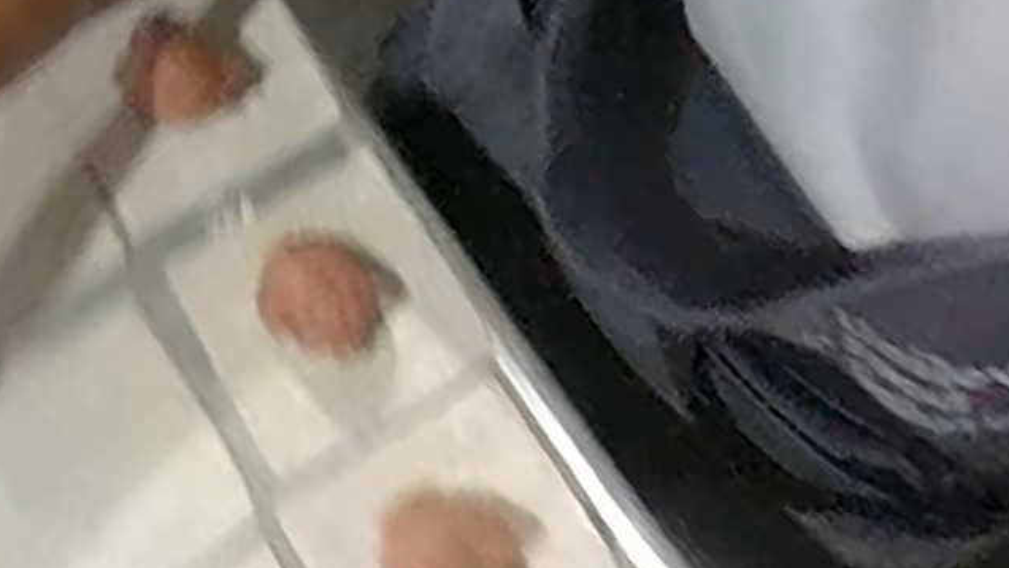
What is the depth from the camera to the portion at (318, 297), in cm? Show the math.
Edges: (256, 296), (380, 296)
Physical size across the view ~ 3.8 cm
Apparent size = 380 - 256 = 124 px
Focal length ~ 1210 px
Depth = focal length * physical size / apparent size = 1210 * 3.8 / 124 = 37.1 cm
